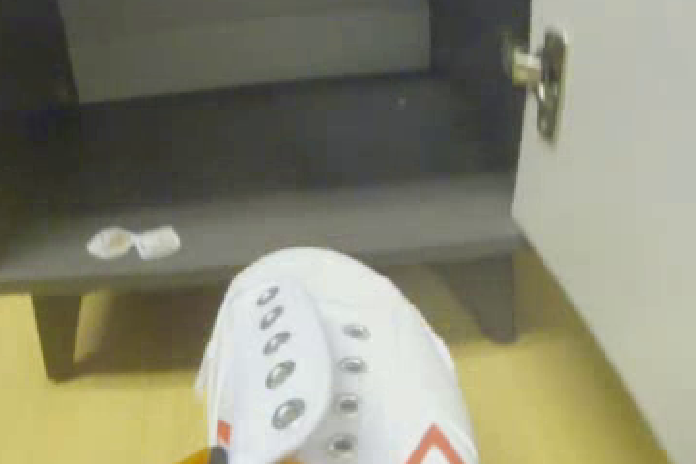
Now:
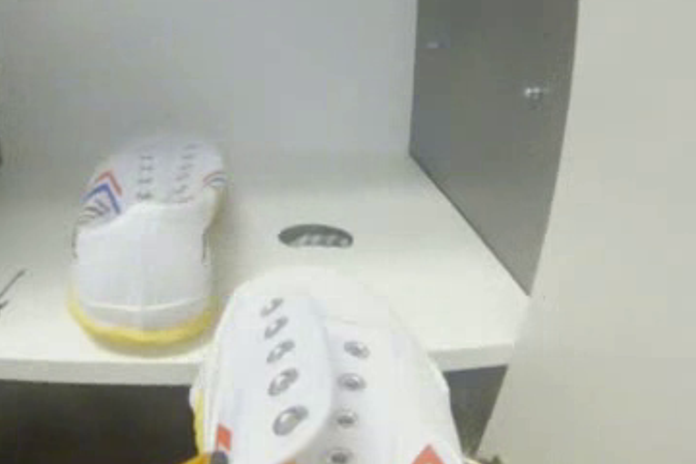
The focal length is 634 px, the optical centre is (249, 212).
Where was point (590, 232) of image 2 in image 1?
out of view
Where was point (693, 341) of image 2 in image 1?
out of view
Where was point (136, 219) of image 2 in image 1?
out of view
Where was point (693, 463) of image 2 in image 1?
out of view
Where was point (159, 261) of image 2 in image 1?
out of view
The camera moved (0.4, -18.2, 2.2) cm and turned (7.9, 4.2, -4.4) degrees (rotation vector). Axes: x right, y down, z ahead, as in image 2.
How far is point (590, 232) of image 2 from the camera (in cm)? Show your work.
Match in image 1: out of view, so can't triangulate
Depth by eye ≈ 21.5 cm
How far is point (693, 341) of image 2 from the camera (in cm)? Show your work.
Match in image 1: out of view, so can't triangulate
Depth by eye ≈ 15.5 cm
